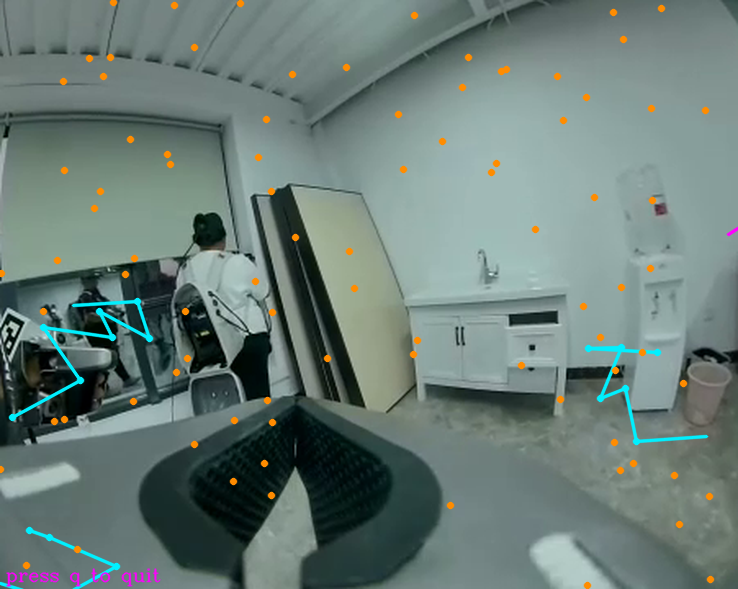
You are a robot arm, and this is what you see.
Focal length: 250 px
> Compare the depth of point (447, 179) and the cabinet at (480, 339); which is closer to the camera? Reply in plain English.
Looks like the cabinet at (480, 339).
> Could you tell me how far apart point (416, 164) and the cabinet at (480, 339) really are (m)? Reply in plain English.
That's roughly 1.49 meters.
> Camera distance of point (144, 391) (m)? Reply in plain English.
Roughly 1.25 meters.
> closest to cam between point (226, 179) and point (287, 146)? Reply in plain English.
That's point (226, 179).
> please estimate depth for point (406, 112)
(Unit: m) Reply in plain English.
Maybe 1.94 meters.
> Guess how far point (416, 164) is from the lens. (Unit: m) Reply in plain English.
I'd estimate 2.03 meters.
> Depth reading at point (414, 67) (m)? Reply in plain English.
Somewhere near 1.77 meters.
